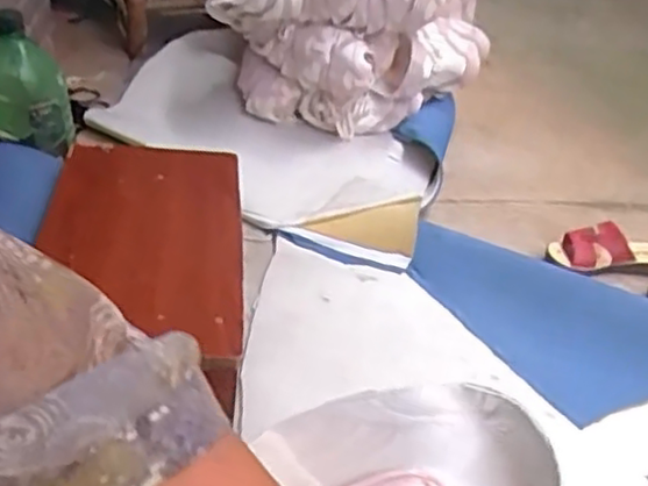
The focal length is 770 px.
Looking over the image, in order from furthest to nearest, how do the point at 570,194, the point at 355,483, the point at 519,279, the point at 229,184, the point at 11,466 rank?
the point at 570,194 → the point at 519,279 → the point at 229,184 → the point at 355,483 → the point at 11,466

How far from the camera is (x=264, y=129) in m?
1.779

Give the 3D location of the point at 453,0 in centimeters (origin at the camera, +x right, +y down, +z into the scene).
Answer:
(27.5, -51.2, 175.1)

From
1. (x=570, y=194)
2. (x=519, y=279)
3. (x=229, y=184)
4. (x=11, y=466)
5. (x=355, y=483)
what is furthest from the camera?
(x=570, y=194)

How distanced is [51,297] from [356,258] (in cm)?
113.4

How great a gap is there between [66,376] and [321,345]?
104.3 centimetres

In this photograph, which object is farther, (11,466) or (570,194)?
(570,194)

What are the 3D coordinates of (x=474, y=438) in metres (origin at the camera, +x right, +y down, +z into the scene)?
(0.090, 0.118, 0.459)

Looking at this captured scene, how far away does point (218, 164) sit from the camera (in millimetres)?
1129

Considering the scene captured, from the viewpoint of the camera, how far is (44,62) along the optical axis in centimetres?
132.9

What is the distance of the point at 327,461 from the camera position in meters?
0.464

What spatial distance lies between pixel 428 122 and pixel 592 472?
0.841 meters

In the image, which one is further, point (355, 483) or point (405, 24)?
point (405, 24)

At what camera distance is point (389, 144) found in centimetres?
165.8

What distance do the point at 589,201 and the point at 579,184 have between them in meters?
0.062

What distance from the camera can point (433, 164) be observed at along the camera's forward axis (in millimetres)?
1572

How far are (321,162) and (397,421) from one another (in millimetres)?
1298

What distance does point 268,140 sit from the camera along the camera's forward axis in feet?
5.796

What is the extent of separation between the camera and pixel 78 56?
207.6cm

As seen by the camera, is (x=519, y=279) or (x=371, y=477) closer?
(x=371, y=477)

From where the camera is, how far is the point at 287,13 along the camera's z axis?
63.29 inches

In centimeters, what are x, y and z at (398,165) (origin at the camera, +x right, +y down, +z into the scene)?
(15.0, -15.2, 161.2)

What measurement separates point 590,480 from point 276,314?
555 mm
